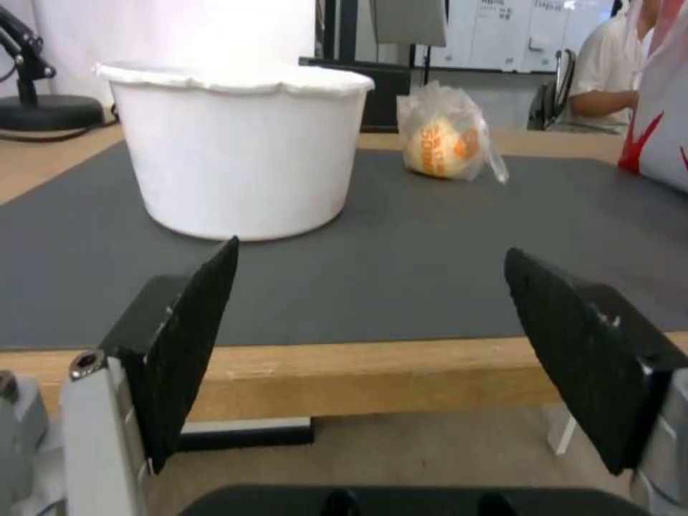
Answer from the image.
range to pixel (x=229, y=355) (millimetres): 185
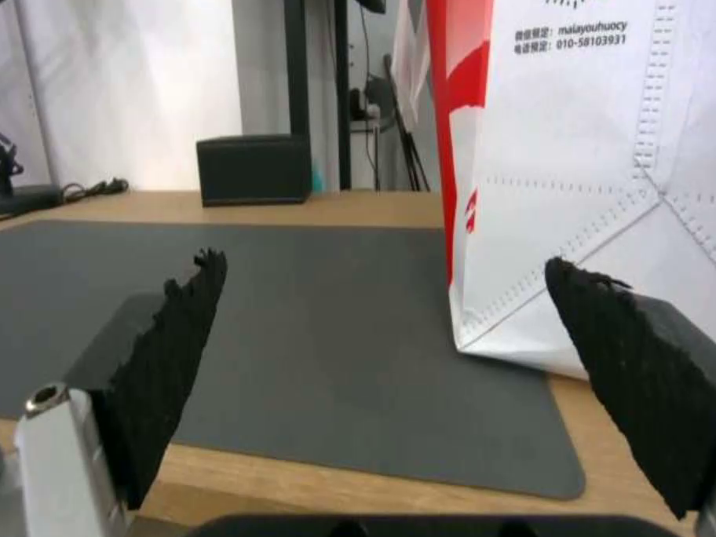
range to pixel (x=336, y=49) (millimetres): 1413
